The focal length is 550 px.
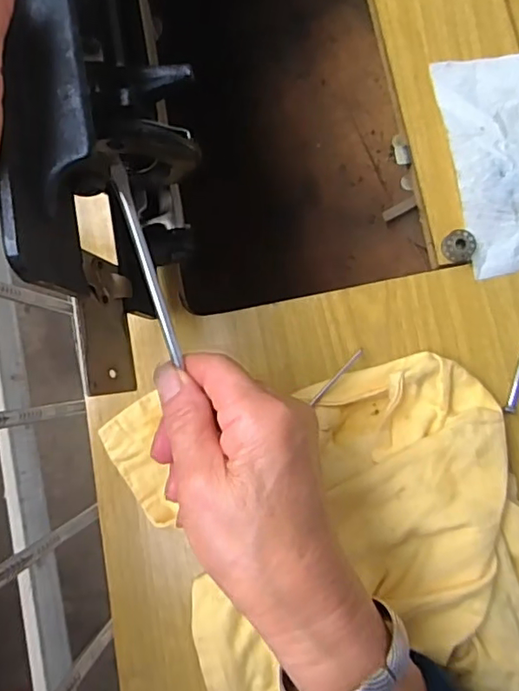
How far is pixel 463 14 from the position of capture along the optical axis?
1.264ft

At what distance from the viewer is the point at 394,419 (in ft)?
1.176

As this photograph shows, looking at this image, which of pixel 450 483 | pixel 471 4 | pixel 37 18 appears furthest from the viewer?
pixel 471 4

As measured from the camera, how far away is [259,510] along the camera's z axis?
0.232 meters

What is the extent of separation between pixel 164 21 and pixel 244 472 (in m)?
0.562

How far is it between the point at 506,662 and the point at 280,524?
0.631ft

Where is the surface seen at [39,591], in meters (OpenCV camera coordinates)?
(-0.316, 0.349, 0.853)

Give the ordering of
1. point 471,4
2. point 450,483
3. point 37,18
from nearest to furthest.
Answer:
point 37,18 < point 450,483 < point 471,4

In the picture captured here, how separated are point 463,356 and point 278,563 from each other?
0.207 m

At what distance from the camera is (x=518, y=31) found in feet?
1.253

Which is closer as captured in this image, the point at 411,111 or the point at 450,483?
the point at 450,483

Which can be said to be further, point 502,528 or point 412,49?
point 412,49

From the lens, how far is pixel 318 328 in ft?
1.247

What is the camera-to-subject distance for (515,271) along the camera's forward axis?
1.223ft

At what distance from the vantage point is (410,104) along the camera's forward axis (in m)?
0.386

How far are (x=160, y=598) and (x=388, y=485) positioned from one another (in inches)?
6.48

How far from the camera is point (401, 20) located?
1.275 feet

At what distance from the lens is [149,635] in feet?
1.235

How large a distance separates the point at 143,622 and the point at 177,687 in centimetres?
4.3

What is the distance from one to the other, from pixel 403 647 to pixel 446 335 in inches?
7.53

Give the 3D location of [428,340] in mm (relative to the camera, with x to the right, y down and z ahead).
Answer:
(115, -5, 376)

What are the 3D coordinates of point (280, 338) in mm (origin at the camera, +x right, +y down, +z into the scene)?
(15, -7, 382)

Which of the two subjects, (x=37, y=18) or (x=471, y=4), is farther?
(x=471, y=4)
